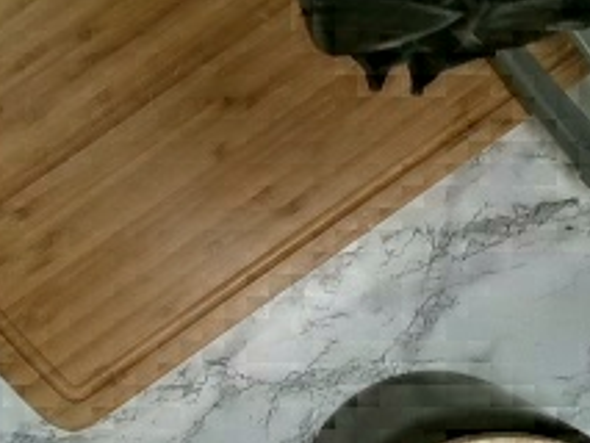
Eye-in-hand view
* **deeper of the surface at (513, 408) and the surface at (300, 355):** the surface at (300, 355)
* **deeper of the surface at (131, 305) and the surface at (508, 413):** the surface at (131, 305)
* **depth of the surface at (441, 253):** 519 mm
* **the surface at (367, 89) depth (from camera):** 503 mm
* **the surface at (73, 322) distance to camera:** 496 mm
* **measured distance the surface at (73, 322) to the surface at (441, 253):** 223 mm
